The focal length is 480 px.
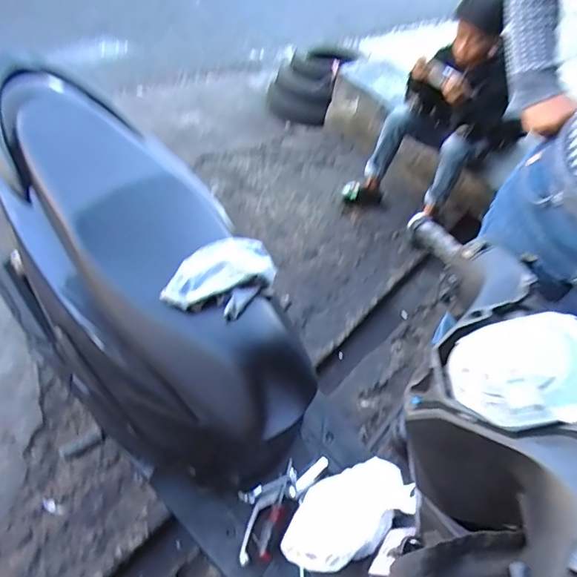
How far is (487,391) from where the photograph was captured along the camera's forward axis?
0.387 m

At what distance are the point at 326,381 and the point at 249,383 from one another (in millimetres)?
779

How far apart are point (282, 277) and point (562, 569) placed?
1.496 m

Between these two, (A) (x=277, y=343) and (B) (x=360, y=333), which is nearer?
(A) (x=277, y=343)

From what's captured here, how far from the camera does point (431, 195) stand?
73.58 inches

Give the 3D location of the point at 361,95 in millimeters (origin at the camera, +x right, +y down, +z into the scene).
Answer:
(343, -906, 2239)

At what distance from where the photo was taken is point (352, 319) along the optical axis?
1657mm

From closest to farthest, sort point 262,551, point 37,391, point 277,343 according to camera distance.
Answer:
point 277,343
point 262,551
point 37,391

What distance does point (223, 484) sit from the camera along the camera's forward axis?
98.1cm

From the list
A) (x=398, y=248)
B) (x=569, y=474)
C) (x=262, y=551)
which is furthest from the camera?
(x=398, y=248)

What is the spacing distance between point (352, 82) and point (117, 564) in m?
2.128

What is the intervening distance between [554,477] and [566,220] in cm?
50.4

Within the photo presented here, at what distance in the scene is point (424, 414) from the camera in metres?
0.418

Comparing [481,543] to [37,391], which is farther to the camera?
[37,391]

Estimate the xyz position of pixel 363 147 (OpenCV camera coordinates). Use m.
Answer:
(0.358, -0.679, 2.295)

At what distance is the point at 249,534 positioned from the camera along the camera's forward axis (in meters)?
0.913

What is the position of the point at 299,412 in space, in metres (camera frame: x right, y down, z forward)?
(0.019, 0.206, 0.790)

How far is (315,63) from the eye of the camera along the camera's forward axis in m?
2.532

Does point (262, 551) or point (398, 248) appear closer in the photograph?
point (262, 551)

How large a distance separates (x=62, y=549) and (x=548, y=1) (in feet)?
4.816

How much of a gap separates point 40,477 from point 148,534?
1.062 ft

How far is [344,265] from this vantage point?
1.835m

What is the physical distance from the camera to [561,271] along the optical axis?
30.66 inches
